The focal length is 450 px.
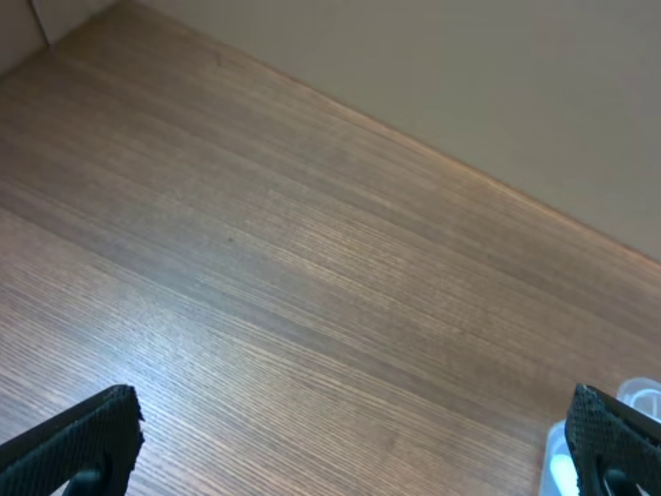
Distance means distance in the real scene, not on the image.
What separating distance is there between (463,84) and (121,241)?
1.084 feet

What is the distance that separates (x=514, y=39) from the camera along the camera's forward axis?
354 millimetres

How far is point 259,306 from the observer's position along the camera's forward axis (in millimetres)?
366

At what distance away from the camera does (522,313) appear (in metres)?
0.396

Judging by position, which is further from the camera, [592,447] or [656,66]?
[656,66]

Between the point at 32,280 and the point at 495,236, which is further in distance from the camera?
the point at 495,236

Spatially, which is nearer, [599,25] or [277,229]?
[599,25]

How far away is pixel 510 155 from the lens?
43.9 centimetres

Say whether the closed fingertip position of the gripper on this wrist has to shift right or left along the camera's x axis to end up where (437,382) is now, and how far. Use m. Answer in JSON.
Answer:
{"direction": "right", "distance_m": 0.081}

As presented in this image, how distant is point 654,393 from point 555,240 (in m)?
0.206

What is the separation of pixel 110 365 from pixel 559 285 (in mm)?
392

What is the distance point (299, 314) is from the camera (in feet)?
1.206

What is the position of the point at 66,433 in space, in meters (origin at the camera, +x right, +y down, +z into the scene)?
(-0.043, 0.030, 0.074)

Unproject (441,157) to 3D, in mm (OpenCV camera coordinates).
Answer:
(120, -97, 476)

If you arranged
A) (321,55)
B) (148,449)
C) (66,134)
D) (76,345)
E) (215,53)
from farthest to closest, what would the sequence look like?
(215,53) → (321,55) → (66,134) → (76,345) → (148,449)

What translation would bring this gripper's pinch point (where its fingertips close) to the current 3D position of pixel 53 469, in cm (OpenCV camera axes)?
(-4.8, 0.1, -2.3)

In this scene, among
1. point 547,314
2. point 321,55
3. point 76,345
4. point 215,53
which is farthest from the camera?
point 215,53

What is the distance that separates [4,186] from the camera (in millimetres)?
389

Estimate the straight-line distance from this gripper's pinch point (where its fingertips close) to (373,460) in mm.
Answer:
256

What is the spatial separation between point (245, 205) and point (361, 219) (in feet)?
0.352

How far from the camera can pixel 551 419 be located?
351mm

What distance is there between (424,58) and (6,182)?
1.248 feet

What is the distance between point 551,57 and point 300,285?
27.7 cm

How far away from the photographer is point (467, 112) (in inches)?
16.77

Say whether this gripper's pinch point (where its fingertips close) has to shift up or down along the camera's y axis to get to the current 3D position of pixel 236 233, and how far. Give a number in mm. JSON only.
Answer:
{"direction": "up", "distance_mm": 47}

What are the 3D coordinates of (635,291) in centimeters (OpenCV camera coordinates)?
(30.5, 4.3, 42.7)

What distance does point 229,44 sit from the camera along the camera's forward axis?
512mm
